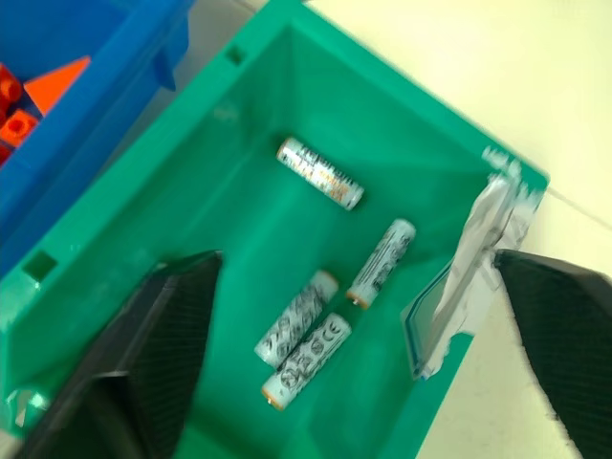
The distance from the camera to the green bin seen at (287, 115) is 0.210 m.
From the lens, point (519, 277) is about 0.088 m away.
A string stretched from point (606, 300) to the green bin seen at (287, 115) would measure 0.174 m.
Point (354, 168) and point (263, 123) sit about 0.058 m from each other.
